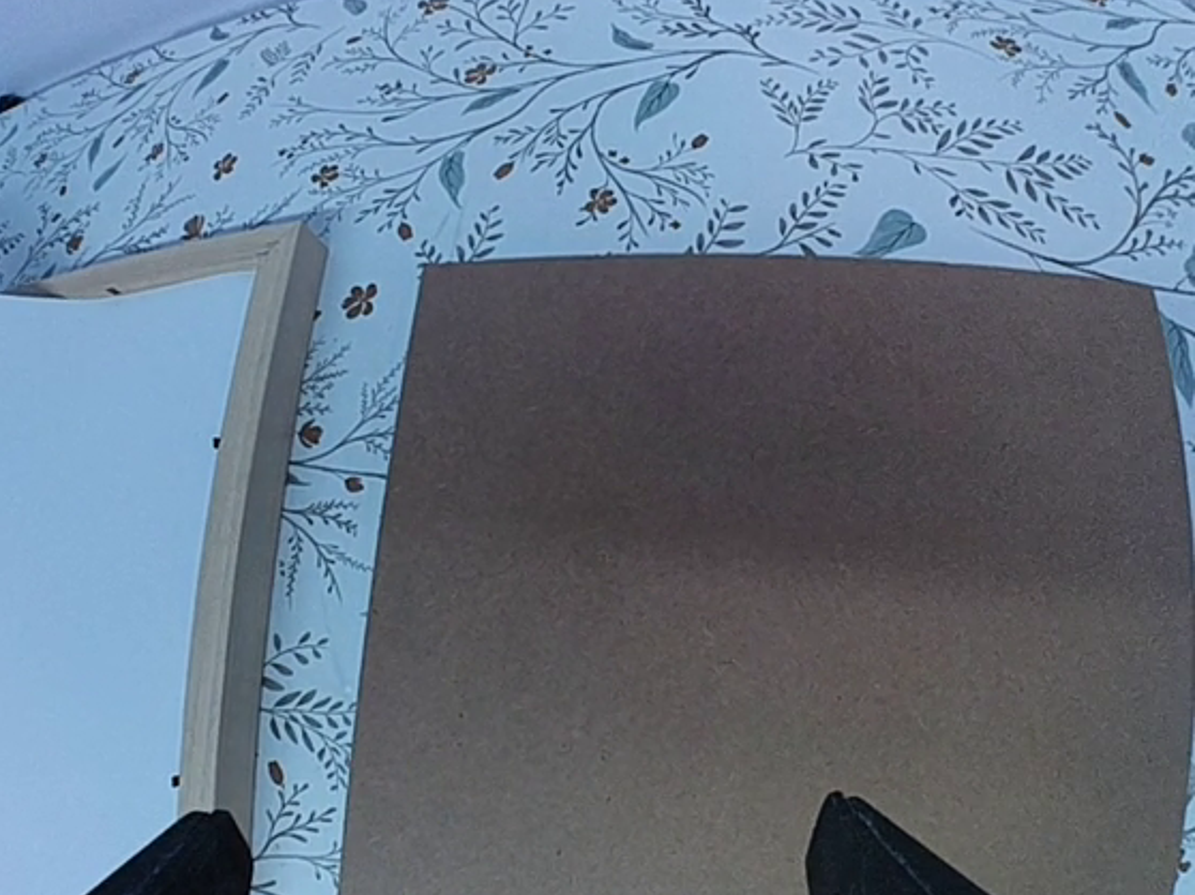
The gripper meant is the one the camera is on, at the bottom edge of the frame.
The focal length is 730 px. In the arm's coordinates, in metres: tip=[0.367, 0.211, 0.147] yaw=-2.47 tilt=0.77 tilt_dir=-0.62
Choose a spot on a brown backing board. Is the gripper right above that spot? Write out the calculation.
Brown backing board: at (754, 534)
Spot straight below the gripper: (634, 763)
Gap right in the picture ≈ 0.043 m
Gap up in the picture ≈ 0.072 m
Picture right, in the arm's axes = (cos(yaw), sin(yaw)) = (cos(-2.47), sin(-2.47)) = (-0.783, -0.622)
Picture up, in the arm's axes = (-sin(yaw), cos(yaw)) = (0.622, -0.783)
Move = gap right × picture right + gap up × picture up = 0.043 × (-0.783, -0.622) + 0.072 × (0.622, -0.783) = (0.011, -0.083) m
Goal = tip + move = (0.367, 0.211) + (0.011, -0.083) = (0.378, 0.128) m
Length of the move = √(0.011² + (-0.083)²) = 0.084 m
Lined up (within 0.02 m)? 0.084 ≥ 0.02, so no
